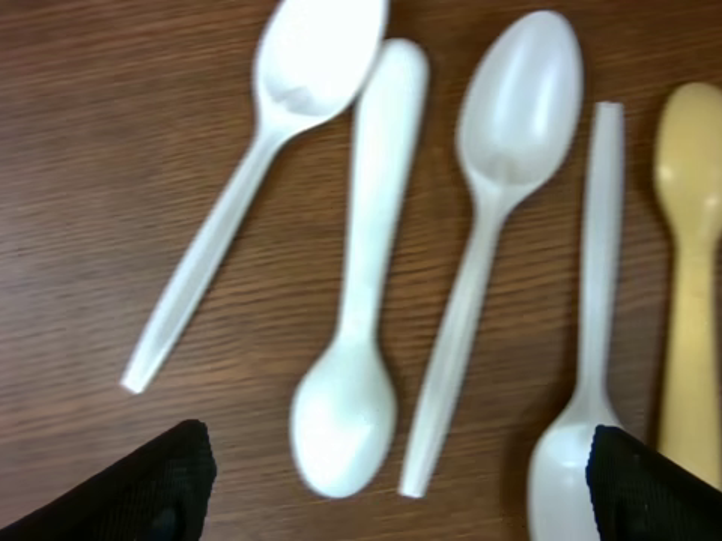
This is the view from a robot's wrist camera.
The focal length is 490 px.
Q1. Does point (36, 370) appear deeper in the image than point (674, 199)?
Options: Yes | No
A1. Yes

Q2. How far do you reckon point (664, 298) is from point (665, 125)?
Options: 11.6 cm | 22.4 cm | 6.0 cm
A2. 6.0 cm

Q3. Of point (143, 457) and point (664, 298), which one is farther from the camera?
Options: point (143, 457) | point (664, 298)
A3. point (664, 298)

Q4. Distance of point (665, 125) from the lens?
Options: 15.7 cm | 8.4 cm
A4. 15.7 cm

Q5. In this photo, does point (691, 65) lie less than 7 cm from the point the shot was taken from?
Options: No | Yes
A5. No

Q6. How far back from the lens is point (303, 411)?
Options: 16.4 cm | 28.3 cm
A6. 16.4 cm

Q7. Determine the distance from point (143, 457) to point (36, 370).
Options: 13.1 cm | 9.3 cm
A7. 13.1 cm

